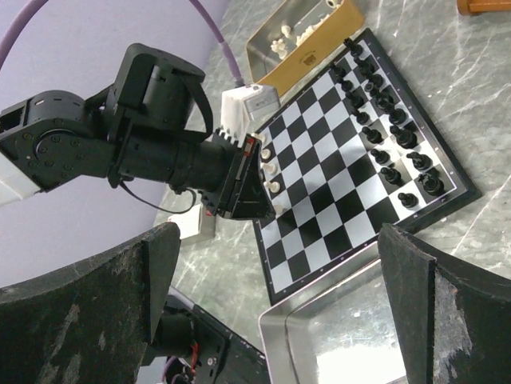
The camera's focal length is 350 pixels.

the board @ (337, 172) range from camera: 427 millimeters
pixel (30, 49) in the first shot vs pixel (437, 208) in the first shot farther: pixel (30, 49) in the first shot
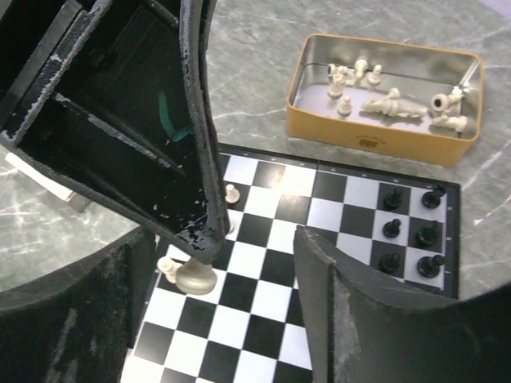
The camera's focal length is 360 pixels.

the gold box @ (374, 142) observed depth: 383 millimeters
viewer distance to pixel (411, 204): 357 millimeters
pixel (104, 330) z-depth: 94 millimeters
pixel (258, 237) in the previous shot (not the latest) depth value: 507 millimeters
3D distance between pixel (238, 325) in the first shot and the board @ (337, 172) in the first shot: 268 millimeters
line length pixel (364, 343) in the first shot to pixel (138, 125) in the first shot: 315 millimeters
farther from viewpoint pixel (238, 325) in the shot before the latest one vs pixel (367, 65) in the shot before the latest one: pixel (238, 325) in the shot before the latest one
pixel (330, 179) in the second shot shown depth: 375 millimeters
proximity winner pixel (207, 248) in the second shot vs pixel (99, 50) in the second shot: pixel (99, 50) in the second shot
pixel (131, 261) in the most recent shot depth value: 116 millimeters
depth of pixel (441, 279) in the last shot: 324 millimeters
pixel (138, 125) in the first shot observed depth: 335 millimeters
